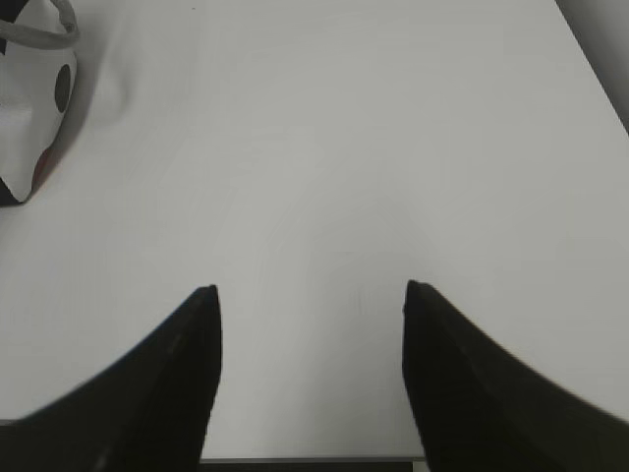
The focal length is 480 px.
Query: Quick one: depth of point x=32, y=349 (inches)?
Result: roughly 14.2 in
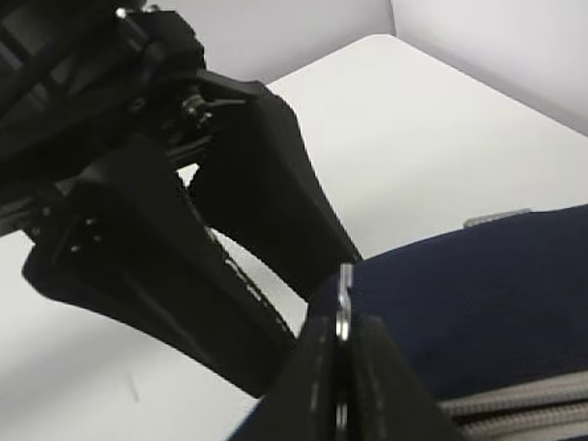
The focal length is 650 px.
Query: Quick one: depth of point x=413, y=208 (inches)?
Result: roughly 21.8 in
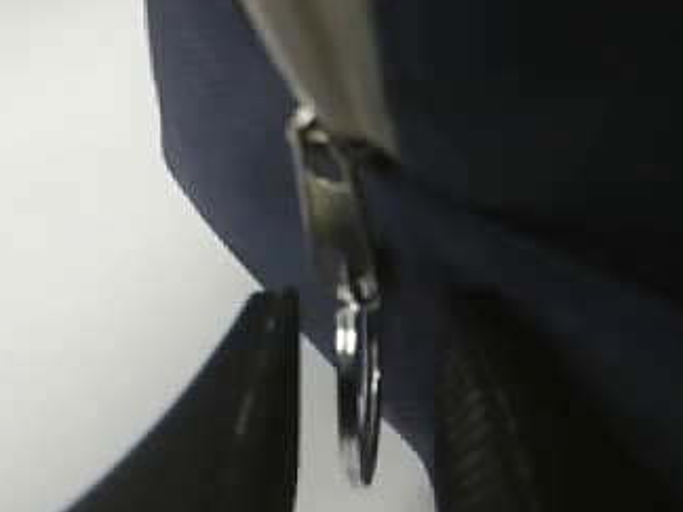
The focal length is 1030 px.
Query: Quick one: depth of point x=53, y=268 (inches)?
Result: roughly 9.0 in
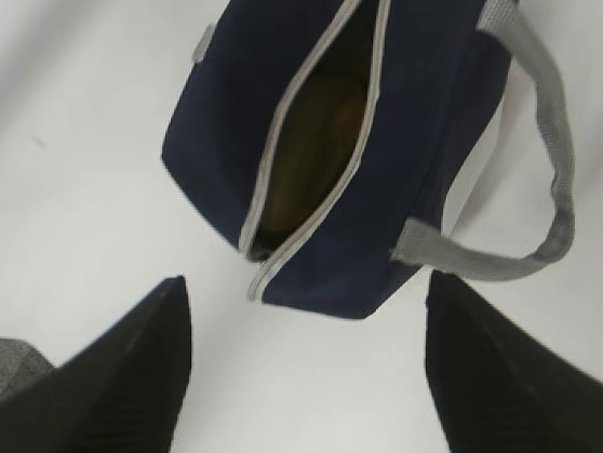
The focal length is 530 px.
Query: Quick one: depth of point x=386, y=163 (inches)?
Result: roughly 10.2 in
